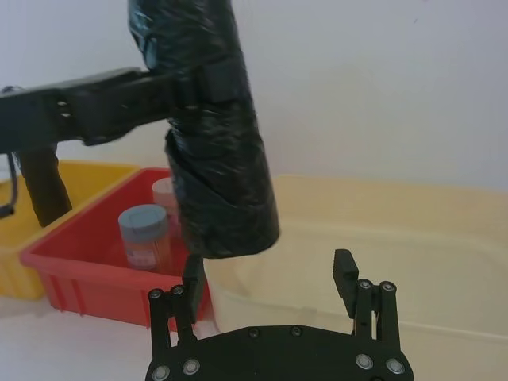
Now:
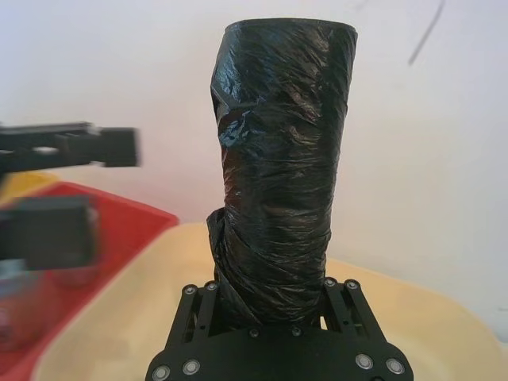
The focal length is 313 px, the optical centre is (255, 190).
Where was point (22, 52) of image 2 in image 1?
[59, 69]
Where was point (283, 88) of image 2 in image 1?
moved
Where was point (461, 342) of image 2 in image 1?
[495, 226]
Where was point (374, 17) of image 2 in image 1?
out of view
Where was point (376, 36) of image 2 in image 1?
out of view
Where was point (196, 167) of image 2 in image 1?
hidden
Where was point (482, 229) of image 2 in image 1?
[495, 127]
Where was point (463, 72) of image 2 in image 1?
out of view
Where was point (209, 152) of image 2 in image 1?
hidden
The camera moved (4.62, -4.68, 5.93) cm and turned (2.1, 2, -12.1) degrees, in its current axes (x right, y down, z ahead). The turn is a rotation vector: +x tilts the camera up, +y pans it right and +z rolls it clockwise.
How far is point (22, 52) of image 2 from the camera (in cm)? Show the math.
Same point in image 1: (59, 69)
Lens distortion: small
Corrected for the turn = (59, 69) rotated by (-2.1, -2, 12.1) degrees = (76, 40)
Disparity in x = 76 - 22 = 54 px
Pixels from centre = 76 - 255 = -179 px
Depth = (focal length * move right - pixels from centre * move ahead) / disparity = (313 * 4.62 - (-179) * 5.93) / 54 = (1446.06 - (-1061.47)) / 54 = 2507.53 / 54 = 46.4 cm
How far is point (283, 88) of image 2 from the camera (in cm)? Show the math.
Same point in image 1: it moved, so can't triangulate
Depth ~ 9.5 cm
